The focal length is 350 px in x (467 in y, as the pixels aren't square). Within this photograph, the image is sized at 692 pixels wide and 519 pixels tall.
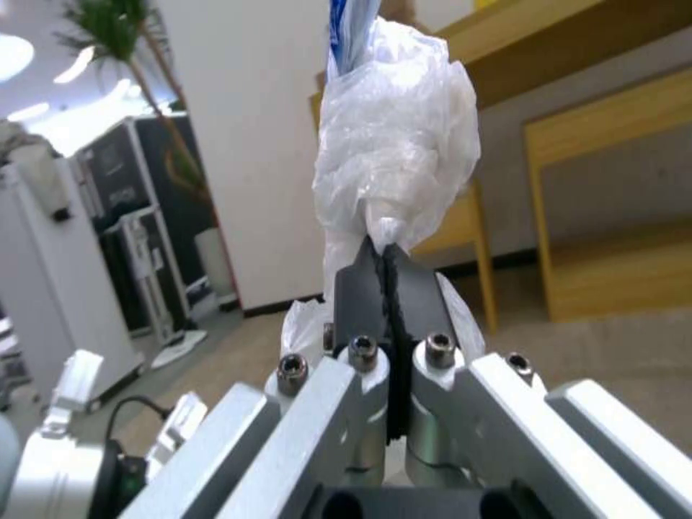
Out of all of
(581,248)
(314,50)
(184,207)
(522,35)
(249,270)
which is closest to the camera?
(522,35)

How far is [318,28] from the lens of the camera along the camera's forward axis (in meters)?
1.75

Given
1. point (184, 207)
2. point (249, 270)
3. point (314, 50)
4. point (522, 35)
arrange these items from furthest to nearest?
point (184, 207) > point (249, 270) > point (314, 50) > point (522, 35)

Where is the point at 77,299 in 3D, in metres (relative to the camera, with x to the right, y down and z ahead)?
(-1.484, 0.152, 1.936)

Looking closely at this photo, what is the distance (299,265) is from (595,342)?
1540 millimetres

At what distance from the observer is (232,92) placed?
206.9cm

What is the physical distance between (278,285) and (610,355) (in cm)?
175.2

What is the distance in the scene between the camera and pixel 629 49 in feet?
4.26

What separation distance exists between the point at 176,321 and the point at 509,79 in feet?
7.81

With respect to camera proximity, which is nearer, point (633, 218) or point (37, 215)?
point (633, 218)

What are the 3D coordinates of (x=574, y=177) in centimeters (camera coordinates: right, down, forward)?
(96.2, -26.8, 147.1)

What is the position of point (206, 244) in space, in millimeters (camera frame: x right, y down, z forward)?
(-1111, -106, 2800)

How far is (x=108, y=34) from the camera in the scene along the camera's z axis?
210.6cm

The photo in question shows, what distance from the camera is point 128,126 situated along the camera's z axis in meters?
2.93

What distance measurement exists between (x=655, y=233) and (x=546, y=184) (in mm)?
402

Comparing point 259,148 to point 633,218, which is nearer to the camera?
point 633,218

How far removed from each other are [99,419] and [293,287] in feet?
3.71

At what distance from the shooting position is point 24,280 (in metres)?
1.92

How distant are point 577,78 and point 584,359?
2.977 feet

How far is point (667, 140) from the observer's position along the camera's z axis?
1316mm

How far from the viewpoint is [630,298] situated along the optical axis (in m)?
1.06

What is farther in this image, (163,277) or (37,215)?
(163,277)

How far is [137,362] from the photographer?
216.3 centimetres
